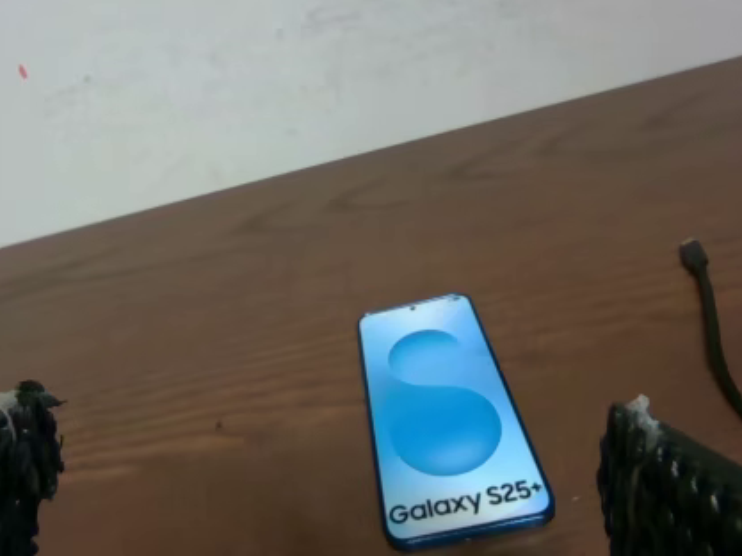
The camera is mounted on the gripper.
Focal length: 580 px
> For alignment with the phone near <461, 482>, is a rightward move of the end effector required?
yep
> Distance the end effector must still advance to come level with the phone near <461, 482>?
11.5 centimetres
